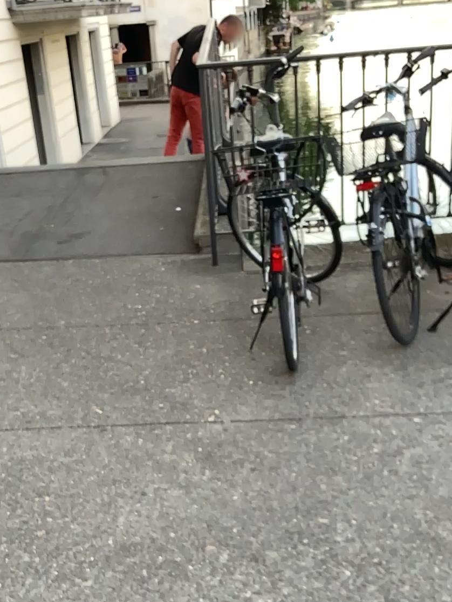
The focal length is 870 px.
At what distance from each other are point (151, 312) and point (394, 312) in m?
1.20

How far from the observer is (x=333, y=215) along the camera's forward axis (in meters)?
3.78

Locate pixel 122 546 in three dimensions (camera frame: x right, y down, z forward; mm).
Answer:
(-294, 700, 2426)

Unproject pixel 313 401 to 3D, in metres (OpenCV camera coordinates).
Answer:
(0.33, 0.38, 3.27)

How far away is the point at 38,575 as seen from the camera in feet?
7.60

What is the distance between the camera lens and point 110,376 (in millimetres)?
3587

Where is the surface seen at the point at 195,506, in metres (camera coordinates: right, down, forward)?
(-0.09, 0.63, 2.61)

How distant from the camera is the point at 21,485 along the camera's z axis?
9.08 ft

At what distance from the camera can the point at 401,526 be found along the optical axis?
2.46m

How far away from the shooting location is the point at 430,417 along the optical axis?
3.10 m

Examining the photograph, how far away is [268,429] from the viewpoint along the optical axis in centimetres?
306

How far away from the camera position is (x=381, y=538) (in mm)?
2404

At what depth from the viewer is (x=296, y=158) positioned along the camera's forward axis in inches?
141
